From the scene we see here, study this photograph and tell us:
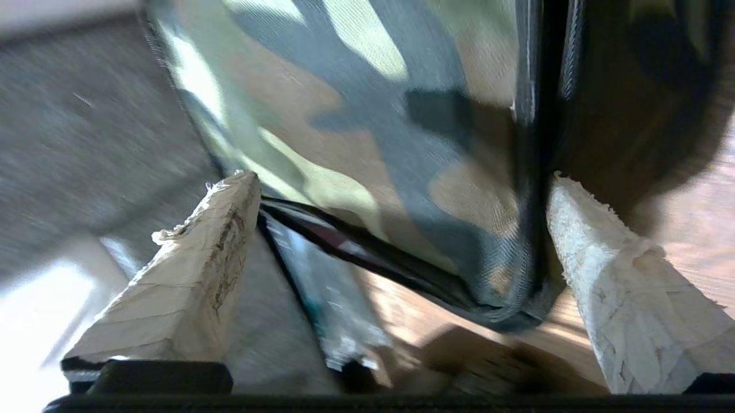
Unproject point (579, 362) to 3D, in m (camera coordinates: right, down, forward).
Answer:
(0.224, 0.164, 0.391)

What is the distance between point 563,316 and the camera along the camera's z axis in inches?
14.84

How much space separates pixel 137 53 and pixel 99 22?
0.180 ft

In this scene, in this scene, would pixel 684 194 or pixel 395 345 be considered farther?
pixel 395 345

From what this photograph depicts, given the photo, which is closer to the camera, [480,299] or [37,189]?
[480,299]

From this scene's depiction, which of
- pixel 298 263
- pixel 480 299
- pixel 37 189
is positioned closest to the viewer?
pixel 480 299

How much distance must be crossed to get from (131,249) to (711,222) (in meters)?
0.700

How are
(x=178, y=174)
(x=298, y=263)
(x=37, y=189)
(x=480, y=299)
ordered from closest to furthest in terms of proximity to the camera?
1. (x=480, y=299)
2. (x=37, y=189)
3. (x=178, y=174)
4. (x=298, y=263)

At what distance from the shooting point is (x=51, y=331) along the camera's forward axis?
21.29 inches

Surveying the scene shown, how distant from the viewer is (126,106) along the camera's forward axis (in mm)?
528

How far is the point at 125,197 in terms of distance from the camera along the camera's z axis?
54.4cm

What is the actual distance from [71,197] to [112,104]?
0.140m

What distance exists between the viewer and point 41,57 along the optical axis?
47.1 centimetres

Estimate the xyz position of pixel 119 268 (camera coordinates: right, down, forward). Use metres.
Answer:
(-0.398, 0.097, 0.586)

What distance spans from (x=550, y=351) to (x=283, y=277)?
511mm

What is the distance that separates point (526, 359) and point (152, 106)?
0.624 meters

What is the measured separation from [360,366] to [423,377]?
0.706 ft

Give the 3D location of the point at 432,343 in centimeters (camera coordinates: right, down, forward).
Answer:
(10.6, 22.7, 62.2)

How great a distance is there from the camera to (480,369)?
0.500 m

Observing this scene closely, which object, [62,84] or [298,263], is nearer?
[62,84]

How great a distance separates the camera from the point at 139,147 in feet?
1.786

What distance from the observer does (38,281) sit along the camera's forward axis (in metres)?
0.526

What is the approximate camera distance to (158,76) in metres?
0.546
